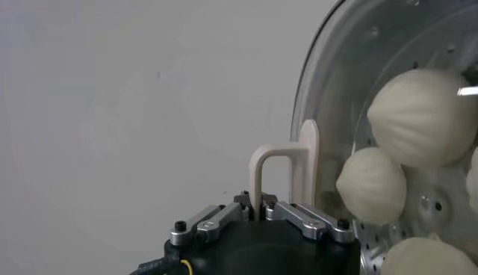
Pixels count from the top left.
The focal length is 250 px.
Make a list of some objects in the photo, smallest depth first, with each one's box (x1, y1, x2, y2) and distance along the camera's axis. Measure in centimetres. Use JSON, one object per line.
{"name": "white steamed bun", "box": [367, 69, 478, 167], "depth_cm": 16.7}
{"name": "white steamed bun", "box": [381, 238, 478, 275], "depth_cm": 17.3}
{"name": "white steamed bun", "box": [336, 147, 406, 225], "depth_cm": 22.9}

